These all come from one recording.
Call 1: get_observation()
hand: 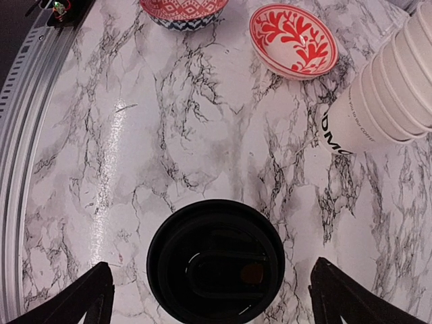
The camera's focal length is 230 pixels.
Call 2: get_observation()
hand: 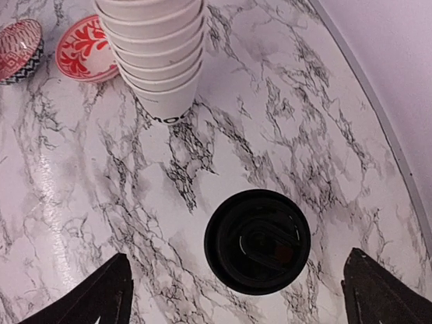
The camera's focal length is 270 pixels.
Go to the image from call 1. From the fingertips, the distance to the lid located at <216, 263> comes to 3.3 cm.
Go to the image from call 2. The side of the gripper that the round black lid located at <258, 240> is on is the right.
